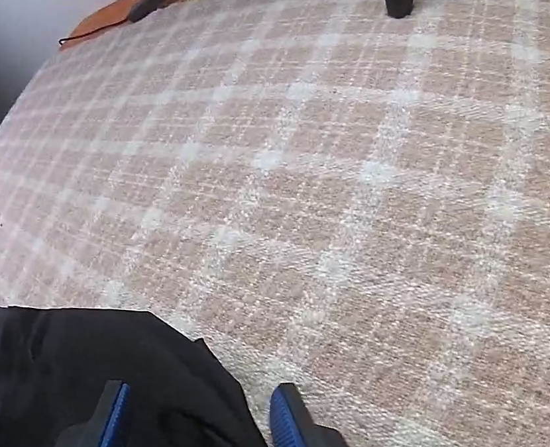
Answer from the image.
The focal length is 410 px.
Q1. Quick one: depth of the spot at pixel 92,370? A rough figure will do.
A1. 6 inches

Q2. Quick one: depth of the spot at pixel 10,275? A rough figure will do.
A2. 9 inches

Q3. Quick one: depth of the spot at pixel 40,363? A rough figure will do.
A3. 7 inches

